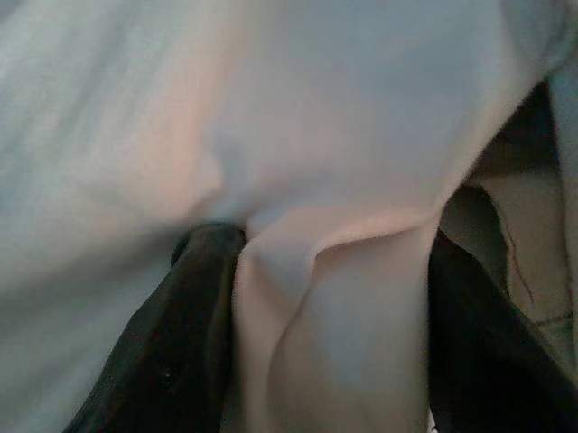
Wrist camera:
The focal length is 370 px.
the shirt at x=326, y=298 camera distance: 0.069 metres
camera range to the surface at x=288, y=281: 0.070 metres
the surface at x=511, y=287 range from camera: 0.081 metres
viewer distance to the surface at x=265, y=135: 0.081 metres
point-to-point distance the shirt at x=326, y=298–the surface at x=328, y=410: 0.020 metres
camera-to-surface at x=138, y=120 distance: 0.077 metres
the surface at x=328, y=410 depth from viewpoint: 0.066 metres
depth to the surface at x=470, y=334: 0.061 metres
